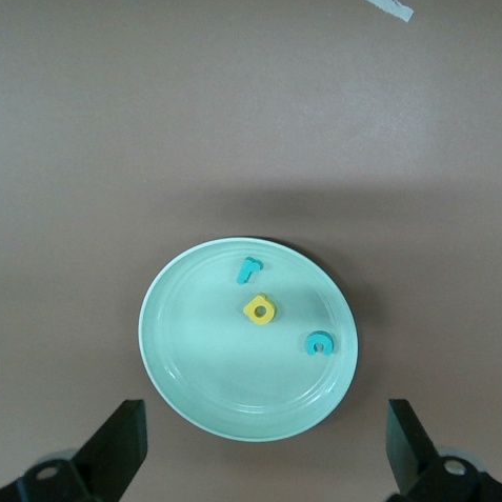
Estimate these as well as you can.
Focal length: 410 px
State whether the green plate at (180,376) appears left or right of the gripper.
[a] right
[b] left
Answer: b
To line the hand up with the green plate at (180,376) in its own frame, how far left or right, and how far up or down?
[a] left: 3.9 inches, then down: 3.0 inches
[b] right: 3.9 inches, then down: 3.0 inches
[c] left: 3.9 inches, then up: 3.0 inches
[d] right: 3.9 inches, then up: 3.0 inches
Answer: a
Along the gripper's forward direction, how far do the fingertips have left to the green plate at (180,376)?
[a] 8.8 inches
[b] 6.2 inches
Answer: a
